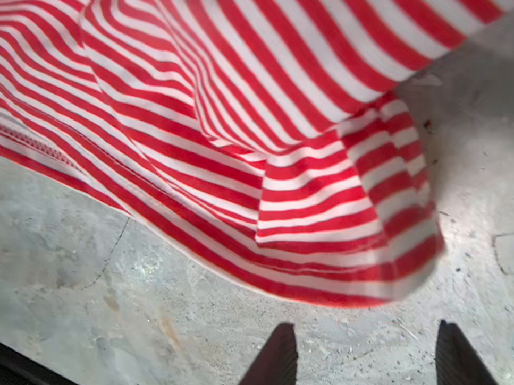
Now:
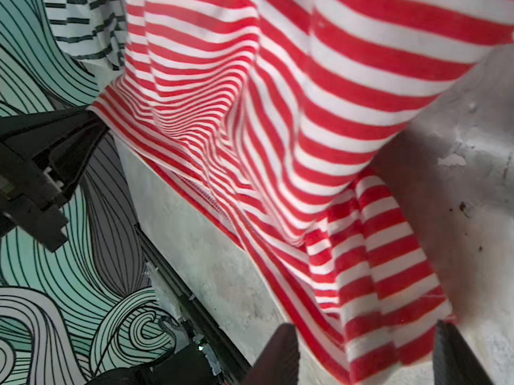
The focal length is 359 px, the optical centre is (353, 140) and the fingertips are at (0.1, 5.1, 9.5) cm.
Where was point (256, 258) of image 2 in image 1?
[125, 198]
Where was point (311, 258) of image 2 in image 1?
[284, 191]
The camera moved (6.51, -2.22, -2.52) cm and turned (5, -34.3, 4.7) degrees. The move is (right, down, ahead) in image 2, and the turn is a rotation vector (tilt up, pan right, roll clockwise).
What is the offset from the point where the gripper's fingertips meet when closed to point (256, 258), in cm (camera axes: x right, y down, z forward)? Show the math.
Match in image 1: (125, 198)
Lens distortion: small
Corrected for the turn = (125, 198) rotated by (-5, 34.3, -4.7) degrees = (369, 228)
Disparity in x = 369 − 256 = 113 px
Pixels from centre = 369 − 353 = 16 px
Depth = (focal length × move right − pixels from centre × move ahead) / disparity = (359 × 6.51 − 16 × (-2.52)) / 113 = (2337.09 − (-40.32)) / 113 = 2377.41 / 113 = 21.0 cm
Right of the camera ≈ -5.7 cm
Down from the camera ≈ 6.5 cm
Offset = (right, down, depth) − fingertips = (-5.7, 6.5, 21.0) − (0.1, 5.1, 9.5) = (-5.8, 1.4, 11.5) cm
Between the fingers? no
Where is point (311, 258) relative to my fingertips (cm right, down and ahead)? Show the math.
Match in image 1: (284, 191)
Lens distortion: small
Corrected for the turn = (284, 191) rotated by (-5, 34.3, -4.7) degrees = (516, 226)
Disparity in x = 516 − 311 = 205 px
Pixels from centre = 516 − 353 = 163 px
Depth = (focal length × move right − pixels from centre × move ahead) / disparity = (359 × 6.51 − 163 × (-2.52)) / 205 = (2337.09 − (-410.76)) / 205 = 2747.85 / 205 = 13.4 cm
Right of the camera ≈ -1.6 cm
Down from the camera ≈ 4.1 cm
Offset = (right, down, depth) − fingertips = (-1.6, 4.1, 13.4) − (0.1, 5.1, 9.5) = (-1.7, -1.0, 3.9) cm
Between the fingers? no
